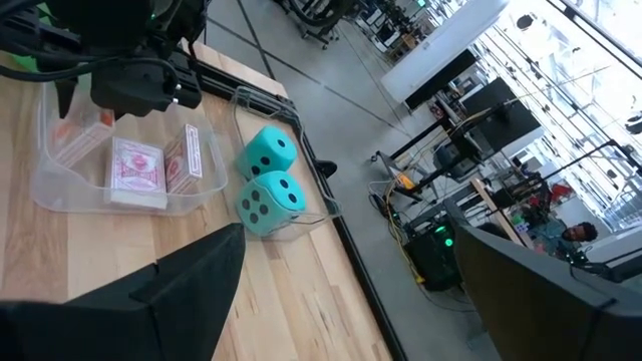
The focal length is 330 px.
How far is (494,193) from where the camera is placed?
2.997 m

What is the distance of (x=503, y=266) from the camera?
0.269ft

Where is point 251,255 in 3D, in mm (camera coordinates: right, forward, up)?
(-107, 507, -112)

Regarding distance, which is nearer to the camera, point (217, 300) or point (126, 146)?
point (217, 300)

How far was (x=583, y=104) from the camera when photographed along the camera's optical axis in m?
3.996

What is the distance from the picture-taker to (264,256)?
52.7 cm

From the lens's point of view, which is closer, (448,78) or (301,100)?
(301,100)

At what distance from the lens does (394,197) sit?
365.4cm

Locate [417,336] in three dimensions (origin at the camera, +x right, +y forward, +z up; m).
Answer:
(0.727, 2.406, -1.139)

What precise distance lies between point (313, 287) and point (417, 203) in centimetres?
353.7

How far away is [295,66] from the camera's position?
3947 millimetres

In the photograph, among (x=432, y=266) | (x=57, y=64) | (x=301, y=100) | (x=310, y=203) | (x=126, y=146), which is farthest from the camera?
(x=301, y=100)

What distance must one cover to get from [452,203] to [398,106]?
106.84 inches

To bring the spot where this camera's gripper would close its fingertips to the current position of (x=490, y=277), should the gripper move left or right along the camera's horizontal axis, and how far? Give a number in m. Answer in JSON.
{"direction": "right", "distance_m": 0.036}

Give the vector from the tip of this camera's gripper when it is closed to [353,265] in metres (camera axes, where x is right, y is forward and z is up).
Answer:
(0.061, 0.586, -0.157)

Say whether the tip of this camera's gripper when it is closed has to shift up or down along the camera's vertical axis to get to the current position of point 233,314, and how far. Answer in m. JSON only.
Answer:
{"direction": "down", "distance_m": 0.153}

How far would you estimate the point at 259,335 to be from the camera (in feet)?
1.427

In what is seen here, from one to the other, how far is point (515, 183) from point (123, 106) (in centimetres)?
334.5

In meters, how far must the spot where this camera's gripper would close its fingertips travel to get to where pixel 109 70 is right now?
0.288

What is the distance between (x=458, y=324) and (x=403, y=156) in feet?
6.543

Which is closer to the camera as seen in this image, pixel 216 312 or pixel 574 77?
pixel 216 312

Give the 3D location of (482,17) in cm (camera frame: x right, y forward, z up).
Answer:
(214.6, 427.6, 219.2)

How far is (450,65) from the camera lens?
484.9 cm

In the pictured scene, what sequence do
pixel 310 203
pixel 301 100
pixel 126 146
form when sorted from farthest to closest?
pixel 301 100 → pixel 310 203 → pixel 126 146

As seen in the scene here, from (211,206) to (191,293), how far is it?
0.459 meters

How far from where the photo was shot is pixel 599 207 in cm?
371.2

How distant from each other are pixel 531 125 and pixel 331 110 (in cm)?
207.1
